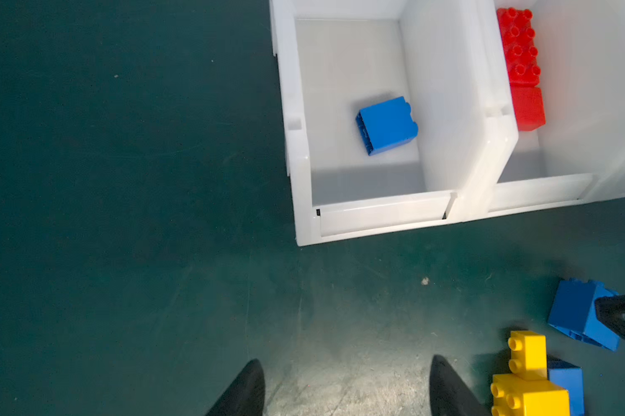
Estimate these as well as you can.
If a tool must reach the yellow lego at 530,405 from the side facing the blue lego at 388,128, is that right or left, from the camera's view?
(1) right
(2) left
2
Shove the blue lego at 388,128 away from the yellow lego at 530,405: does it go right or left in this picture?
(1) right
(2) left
2
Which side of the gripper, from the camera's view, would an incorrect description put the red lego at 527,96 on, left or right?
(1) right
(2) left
2
